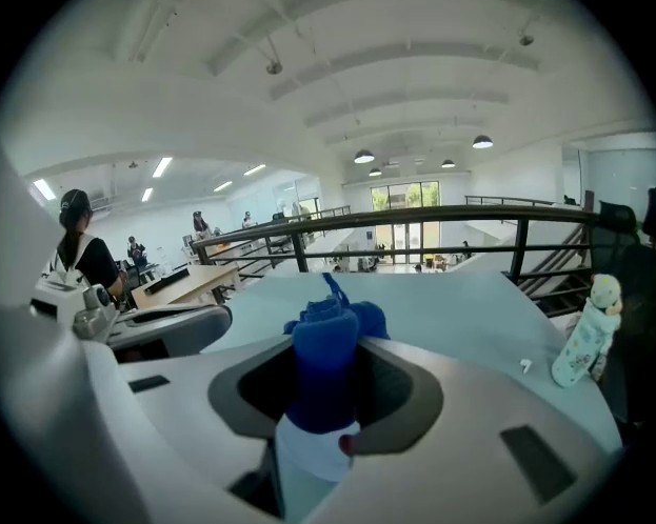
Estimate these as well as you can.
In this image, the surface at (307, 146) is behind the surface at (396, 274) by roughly 3.49 meters.
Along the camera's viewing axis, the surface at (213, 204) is 5.86 meters out.
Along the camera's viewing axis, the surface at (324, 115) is 3.42 meters out.
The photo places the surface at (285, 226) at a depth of 1.06 meters.
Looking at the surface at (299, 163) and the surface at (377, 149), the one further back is the surface at (377, 149).
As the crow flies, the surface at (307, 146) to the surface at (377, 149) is 3.18 meters.
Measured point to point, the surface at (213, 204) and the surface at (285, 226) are 7.17 meters apart.
